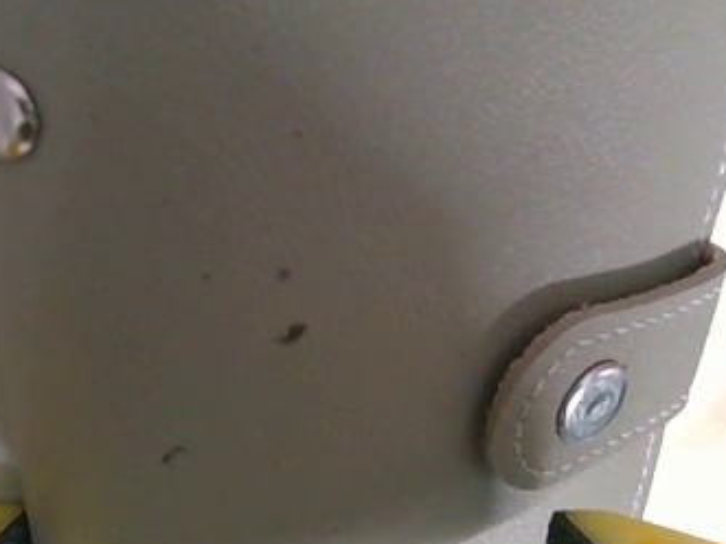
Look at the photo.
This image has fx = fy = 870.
* **camera depth of the spot at (586,148) (cm):** 8.2
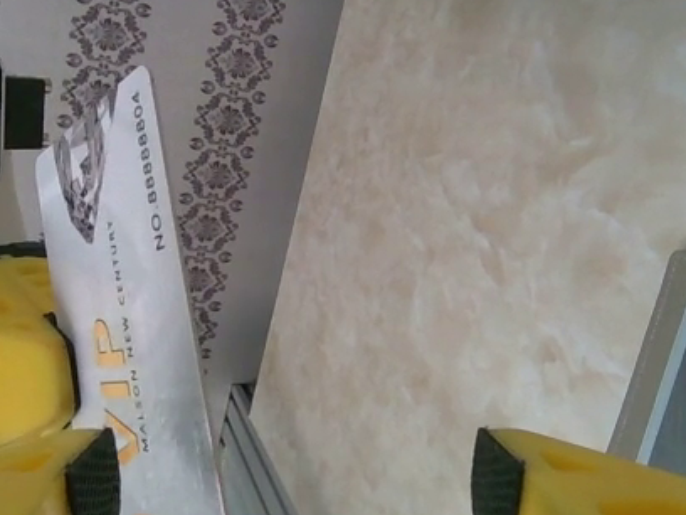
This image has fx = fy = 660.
* **camera depth of the spot at (653,76) (cm):** 30.4
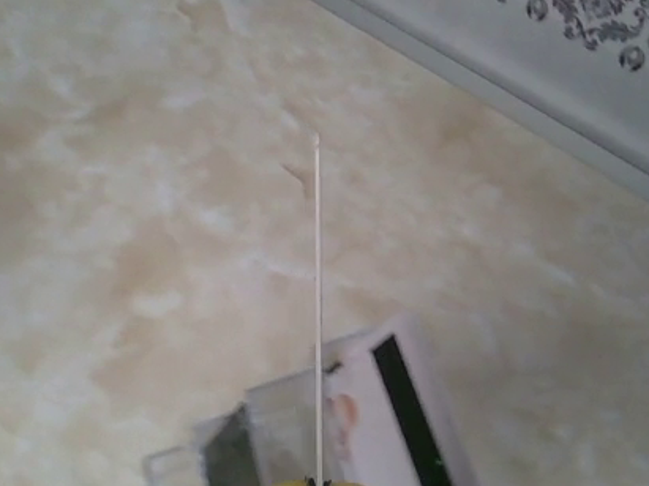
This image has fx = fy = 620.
* **camera depth of the spot at (547,193) (cm):** 34.4
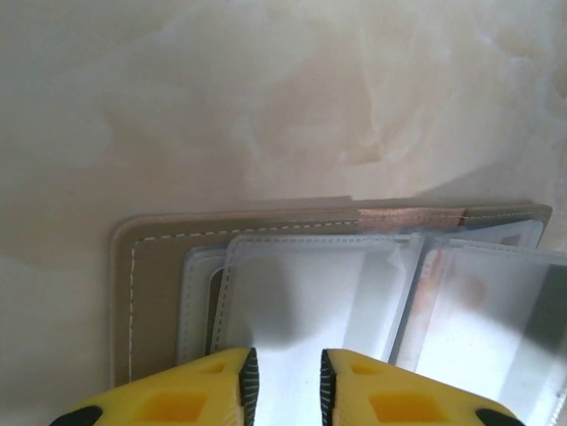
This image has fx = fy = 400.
* **camera depth of the spot at (102,54) (cm):** 6.2
